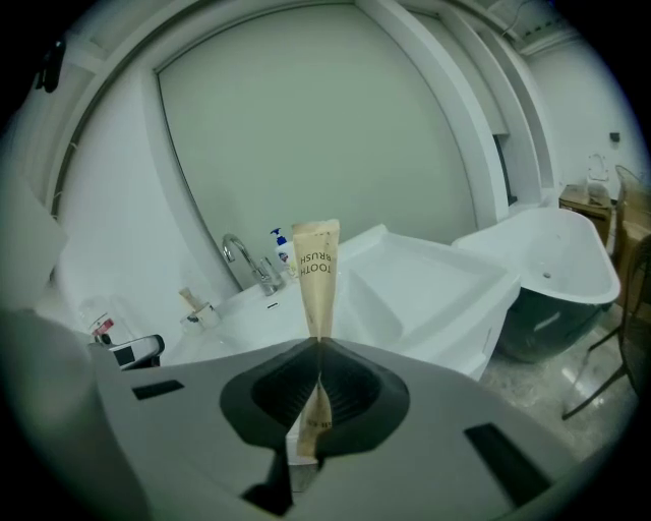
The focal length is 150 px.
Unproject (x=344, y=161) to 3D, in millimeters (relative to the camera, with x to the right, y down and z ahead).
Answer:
(91, -455, 631)

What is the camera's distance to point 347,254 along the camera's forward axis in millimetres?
573

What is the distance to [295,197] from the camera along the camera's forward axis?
0.657m

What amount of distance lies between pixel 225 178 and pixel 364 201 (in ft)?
2.189

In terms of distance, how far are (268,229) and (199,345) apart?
556 millimetres

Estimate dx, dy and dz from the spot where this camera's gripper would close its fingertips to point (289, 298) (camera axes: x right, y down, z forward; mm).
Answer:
(-113, 79, 403)

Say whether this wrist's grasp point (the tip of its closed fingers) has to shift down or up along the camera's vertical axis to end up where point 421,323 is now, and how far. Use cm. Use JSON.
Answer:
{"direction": "down", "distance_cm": 4.2}

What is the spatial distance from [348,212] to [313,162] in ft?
0.913

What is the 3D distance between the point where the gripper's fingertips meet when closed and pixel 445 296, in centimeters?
23.4

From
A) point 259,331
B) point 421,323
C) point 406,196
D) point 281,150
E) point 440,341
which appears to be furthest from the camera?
point 406,196

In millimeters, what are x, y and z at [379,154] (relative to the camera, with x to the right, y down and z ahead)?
(269, -515, 635)

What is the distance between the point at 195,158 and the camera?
1.762ft

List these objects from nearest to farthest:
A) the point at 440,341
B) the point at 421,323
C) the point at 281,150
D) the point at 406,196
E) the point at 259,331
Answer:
the point at 440,341 < the point at 421,323 < the point at 259,331 < the point at 281,150 < the point at 406,196

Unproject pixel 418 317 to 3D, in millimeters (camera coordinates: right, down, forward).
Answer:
(149, 92, 213)

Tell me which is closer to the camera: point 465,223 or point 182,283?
point 182,283

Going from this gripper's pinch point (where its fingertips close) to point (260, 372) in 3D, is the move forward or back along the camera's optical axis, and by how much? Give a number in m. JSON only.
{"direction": "back", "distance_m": 0.046}

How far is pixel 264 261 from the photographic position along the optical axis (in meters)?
0.476

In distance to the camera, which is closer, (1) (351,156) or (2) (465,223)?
(1) (351,156)

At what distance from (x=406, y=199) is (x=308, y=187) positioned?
1.634 feet

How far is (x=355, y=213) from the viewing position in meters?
0.704

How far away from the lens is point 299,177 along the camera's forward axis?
2.078 feet

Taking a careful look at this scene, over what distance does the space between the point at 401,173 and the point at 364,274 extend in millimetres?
603

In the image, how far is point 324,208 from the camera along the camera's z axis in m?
0.683

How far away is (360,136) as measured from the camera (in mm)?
604

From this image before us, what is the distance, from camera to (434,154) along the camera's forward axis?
652mm

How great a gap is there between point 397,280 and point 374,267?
4.23 inches

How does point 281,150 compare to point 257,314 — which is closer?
point 257,314
